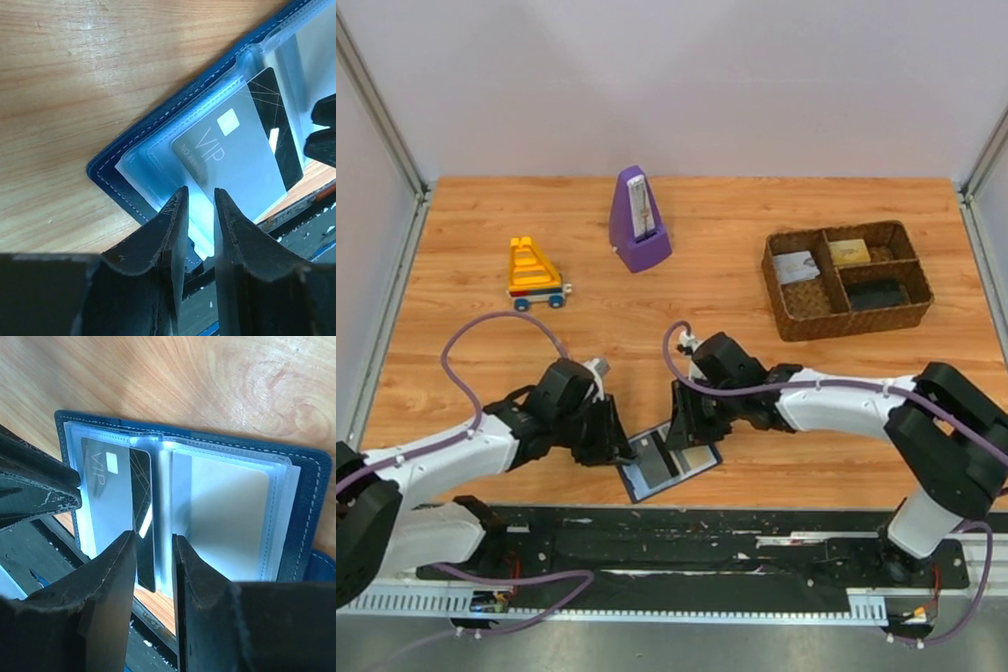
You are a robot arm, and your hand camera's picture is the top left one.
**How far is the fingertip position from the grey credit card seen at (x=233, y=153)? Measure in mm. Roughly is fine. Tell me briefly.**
25 millimetres.

